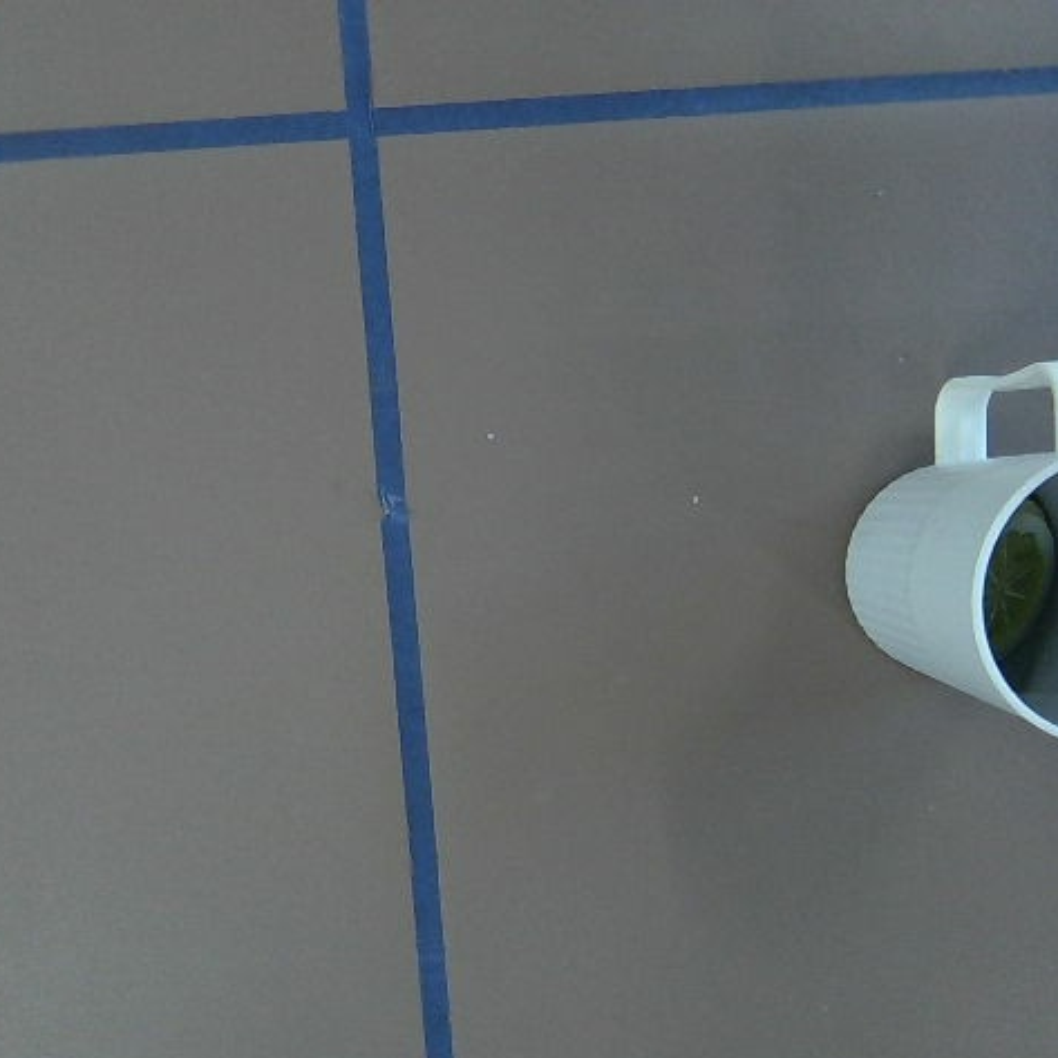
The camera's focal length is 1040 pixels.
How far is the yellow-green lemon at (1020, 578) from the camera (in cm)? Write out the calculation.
True span ≈ 5.4 cm
Endpoints: (1000, 653), (1040, 506)
Span in the image = √((1040 − 1000)² + (653 − 506)²) = 152 px
Depth = focal length × true span ÷ span in the image = 1040 × 5.4 ÷ 152 = 36.9 cm
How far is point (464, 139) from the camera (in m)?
0.368
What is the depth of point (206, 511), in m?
0.369
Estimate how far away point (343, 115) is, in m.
0.365
